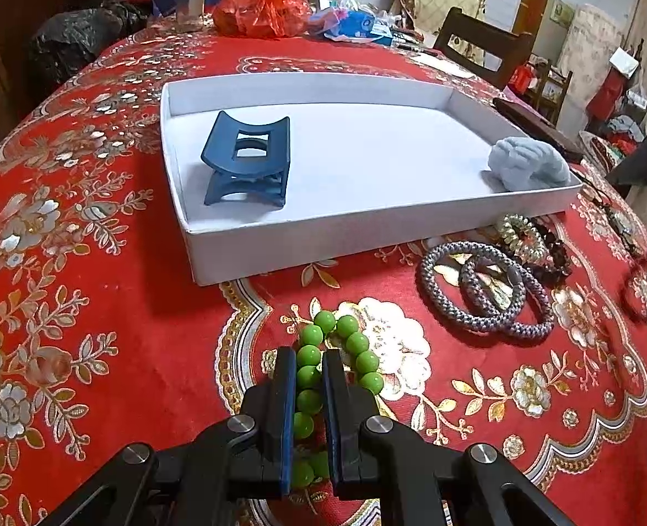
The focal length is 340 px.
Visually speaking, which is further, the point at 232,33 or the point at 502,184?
the point at 232,33

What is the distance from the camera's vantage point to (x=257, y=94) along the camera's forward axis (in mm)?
285

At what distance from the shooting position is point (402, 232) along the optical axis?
0.18 meters

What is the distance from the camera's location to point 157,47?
48.7cm

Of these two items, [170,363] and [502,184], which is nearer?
[170,363]

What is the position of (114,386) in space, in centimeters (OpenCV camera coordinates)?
(-8.1, 4.7, 10.8)

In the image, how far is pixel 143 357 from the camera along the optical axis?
12.0 centimetres

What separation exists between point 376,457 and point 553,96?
373.1 centimetres

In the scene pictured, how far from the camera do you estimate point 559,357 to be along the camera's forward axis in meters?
0.15

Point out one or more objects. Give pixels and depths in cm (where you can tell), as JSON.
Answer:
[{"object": "green bead bracelet", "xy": [343, 339]}, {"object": "gold coil", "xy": [519, 233], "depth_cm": 20.8}, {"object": "white tray", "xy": [287, 244], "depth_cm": 14.8}, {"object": "blue hair clip", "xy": [246, 162], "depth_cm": 17.8}, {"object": "pale blue scrunchie", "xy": [527, 165], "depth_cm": 22.9}]

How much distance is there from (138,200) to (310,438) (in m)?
0.17

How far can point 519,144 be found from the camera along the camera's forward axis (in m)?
0.24

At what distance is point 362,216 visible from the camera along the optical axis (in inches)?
6.02

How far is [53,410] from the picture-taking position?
0.307ft

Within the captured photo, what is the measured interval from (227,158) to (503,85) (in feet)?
2.79

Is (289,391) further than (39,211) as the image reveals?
No

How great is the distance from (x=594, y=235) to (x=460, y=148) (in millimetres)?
164

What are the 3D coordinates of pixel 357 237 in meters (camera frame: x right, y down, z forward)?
(0.016, -0.012, 0.164)
